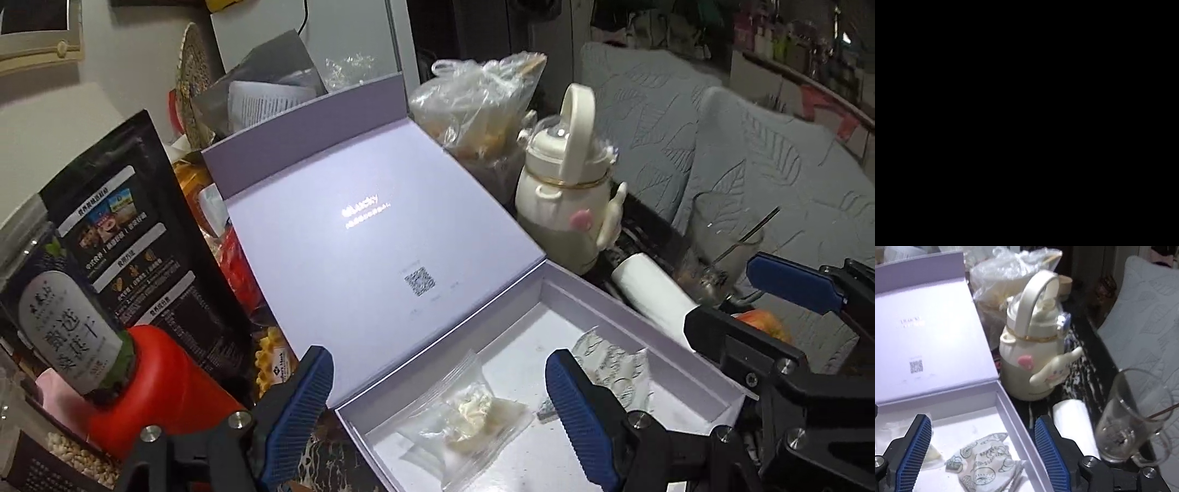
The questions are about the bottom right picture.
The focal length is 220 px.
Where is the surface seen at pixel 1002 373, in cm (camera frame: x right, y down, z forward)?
(-3.6, 0.6, 32.6)

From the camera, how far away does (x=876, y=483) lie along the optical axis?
5.6 cm

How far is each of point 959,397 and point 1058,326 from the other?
0.541 feet

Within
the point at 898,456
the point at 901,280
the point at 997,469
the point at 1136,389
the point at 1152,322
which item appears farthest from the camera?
the point at 1152,322

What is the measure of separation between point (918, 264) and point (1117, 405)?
37.9 centimetres

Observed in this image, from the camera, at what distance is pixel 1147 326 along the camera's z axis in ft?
2.083

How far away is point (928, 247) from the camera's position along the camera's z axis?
1.336 ft

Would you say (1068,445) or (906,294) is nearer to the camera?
(1068,445)

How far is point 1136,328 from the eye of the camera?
26.83 inches

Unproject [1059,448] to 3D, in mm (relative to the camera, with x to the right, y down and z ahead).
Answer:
(15, 35, 91)

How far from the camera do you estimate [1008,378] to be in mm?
319

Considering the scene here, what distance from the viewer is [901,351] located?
280mm

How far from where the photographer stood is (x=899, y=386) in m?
0.259

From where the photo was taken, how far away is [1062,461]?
82 millimetres

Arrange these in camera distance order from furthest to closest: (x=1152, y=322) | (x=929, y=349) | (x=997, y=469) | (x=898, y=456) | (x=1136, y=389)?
(x=1152, y=322) → (x=929, y=349) → (x=1136, y=389) → (x=997, y=469) → (x=898, y=456)

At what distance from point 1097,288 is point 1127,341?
6.129ft

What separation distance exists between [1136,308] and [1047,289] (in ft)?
1.892

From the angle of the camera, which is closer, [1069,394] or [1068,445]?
[1068,445]

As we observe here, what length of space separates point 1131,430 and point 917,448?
0.217m

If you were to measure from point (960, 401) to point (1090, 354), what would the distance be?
1.019ft

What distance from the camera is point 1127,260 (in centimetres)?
74.0

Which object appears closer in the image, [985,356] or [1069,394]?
[985,356]

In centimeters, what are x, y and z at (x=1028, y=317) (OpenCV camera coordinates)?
(0.3, -6.0, 25.2)
